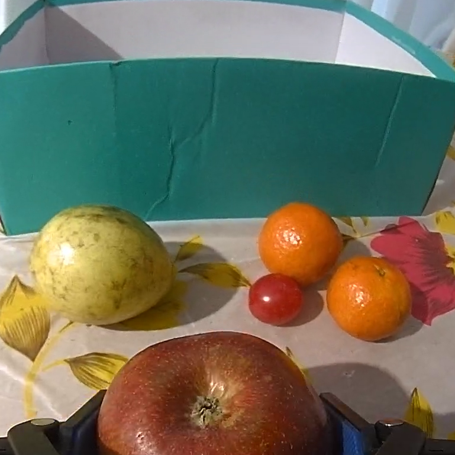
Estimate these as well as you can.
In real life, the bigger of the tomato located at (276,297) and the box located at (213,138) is the box.
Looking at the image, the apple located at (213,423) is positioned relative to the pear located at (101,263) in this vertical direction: down.
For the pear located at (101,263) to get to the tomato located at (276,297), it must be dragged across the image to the right.
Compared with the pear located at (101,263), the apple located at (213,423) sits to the right in the photo.
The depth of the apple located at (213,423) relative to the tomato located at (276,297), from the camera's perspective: closer.
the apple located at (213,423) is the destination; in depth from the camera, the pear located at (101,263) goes closer
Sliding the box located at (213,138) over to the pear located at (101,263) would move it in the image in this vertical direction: down.
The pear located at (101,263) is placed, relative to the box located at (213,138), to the left in this shot.
